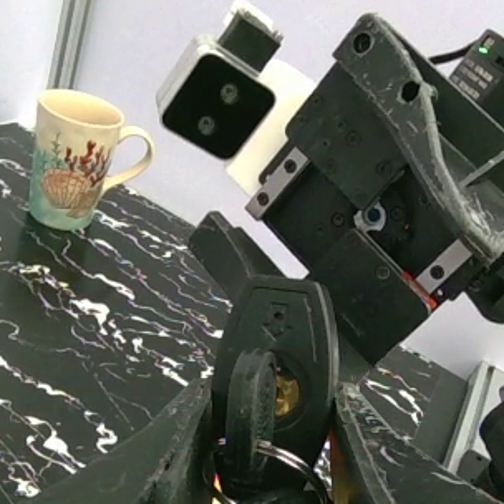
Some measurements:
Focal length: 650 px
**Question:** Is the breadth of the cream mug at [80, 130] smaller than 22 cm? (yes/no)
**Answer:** yes

